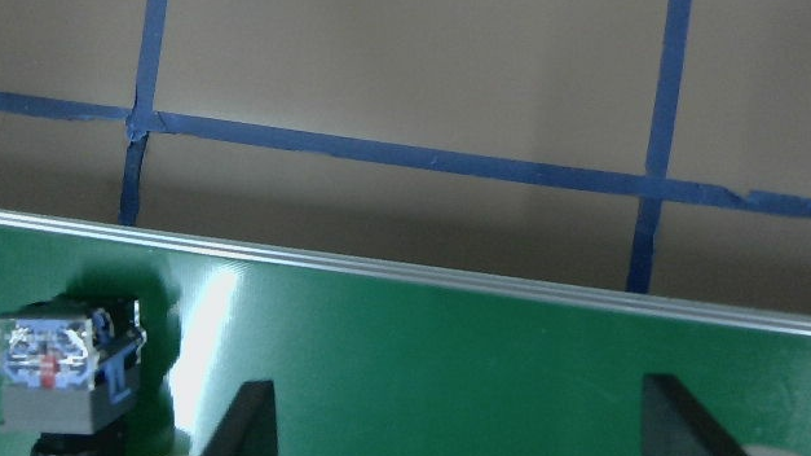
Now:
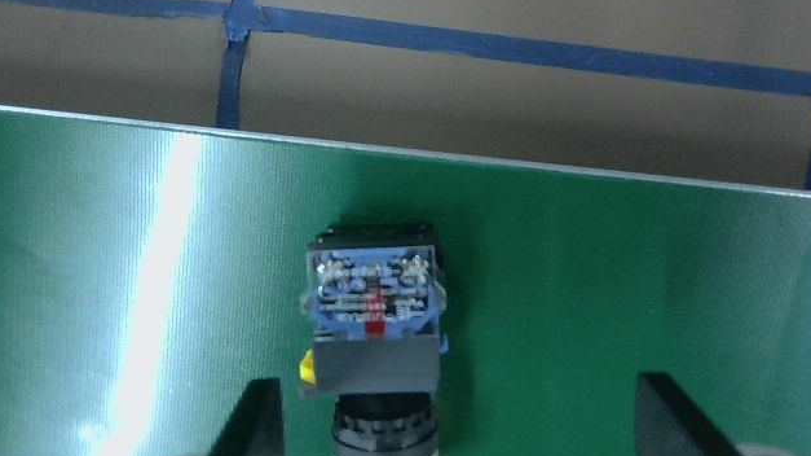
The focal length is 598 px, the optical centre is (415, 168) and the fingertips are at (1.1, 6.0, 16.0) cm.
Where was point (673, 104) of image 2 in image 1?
[504, 199]
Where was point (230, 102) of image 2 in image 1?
[132, 191]
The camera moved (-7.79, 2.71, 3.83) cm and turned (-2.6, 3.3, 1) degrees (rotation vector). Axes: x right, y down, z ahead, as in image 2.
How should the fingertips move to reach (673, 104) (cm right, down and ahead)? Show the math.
In image 1: (504, 199)
Lens distortion: small
Without the rotation = (504, 199) rotated by (2.6, -3.3, -1) degrees = (469, 170)
Shift in x = 469 - 673 = -204 px
Pixels from centre = 469 - 415 = 54 px
Depth = (focal length * move right - pixels from centre * move ahead) / shift = (598 * (-7.79) - 54 * 3.83) / (-204) = (-4658.42 - 206.82) / (-204) = -4865.24 / (-204) = 23.8 cm
Right of the camera = (x - centre x) * depth / focal length = (673 - 415) * 23.8 / 598 = 10.3 cm
Down from the camera = (y - centre y) * depth / focal length = (104 - 168) * 23.8 / 598 = -2.5 cm
Offset = (right, down, depth) - fingertips = (10.3, -2.5, 23.8) - (1.1, 6.0, 16.0) = (9.2, -8.5, 7.8) cm
Between the fingers? no
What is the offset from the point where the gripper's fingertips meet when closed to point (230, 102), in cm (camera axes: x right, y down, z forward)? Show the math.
In image 1: (132, 191)
Lens distortion: small
Without the rotation = (132, 191) rotated by (2.6, -3.3, -1) degrees = (89, 170)
Shift in x = 89 - 230 = -141 px
Pixels from centre = 89 - 415 = -326 px
Depth = (focal length * move right - pixels from centre * move ahead) / shift = (598 * (-7.79) - (-326) * 3.83) / (-141) = (-4658.42 - (-1248.58)) / (-141) = -3409.84 / (-141) = 24.2 cm
Right of the camera = (x - centre x) * depth / focal length = (230 - 415) * 24.2 / 598 = -7.5 cm
Down from the camera = (y - centre y) * depth / focal length = (102 - 168) * 24.2 / 598 = -2.7 cm
Offset = (right, down, depth) - fingertips = (-7.5, -2.7, 24.2) - (1.1, 6.0, 16.0) = (-8.6, -8.7, 8.2) cm
Between the fingers? no
